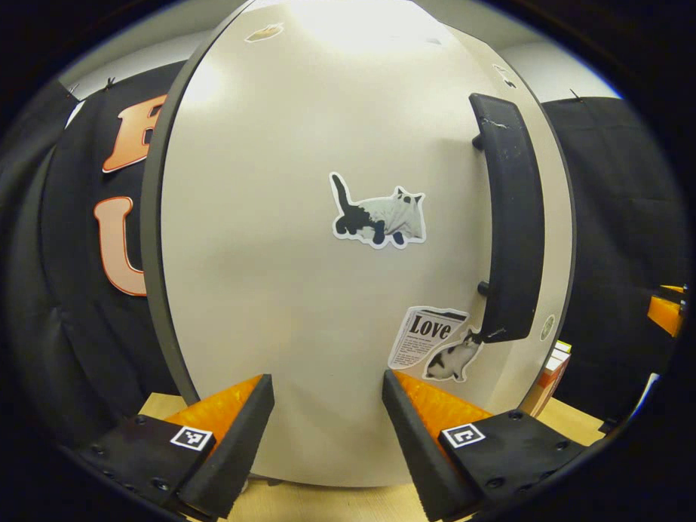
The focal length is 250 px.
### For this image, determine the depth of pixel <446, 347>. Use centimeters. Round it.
15 cm

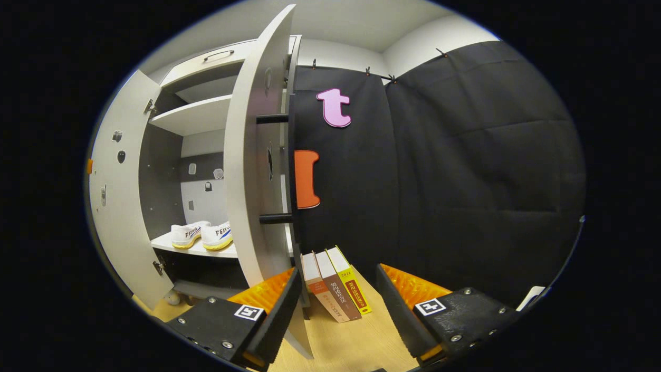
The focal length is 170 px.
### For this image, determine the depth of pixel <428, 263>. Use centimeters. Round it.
75 cm

